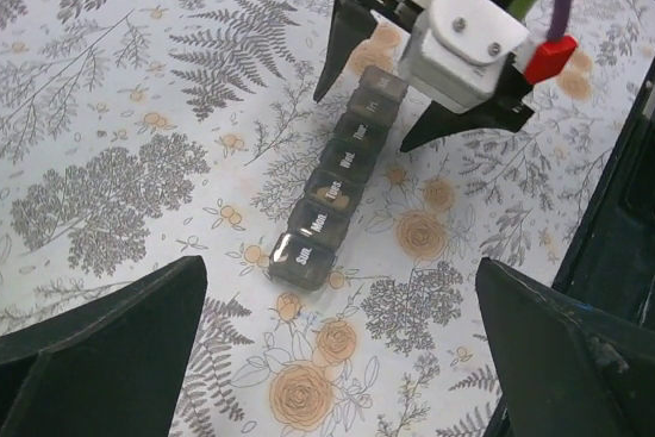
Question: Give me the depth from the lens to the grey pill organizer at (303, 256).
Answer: Roughly 0.307m from the viewpoint.

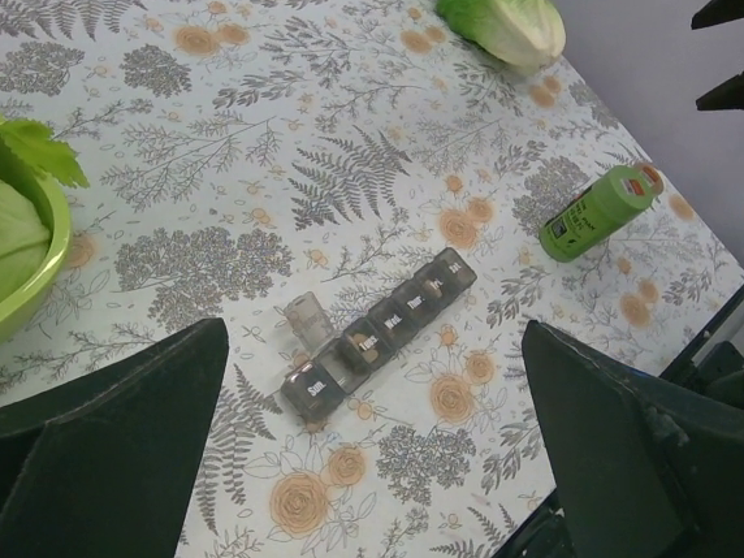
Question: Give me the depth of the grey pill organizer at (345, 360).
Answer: Roughly 0.376m from the viewpoint.

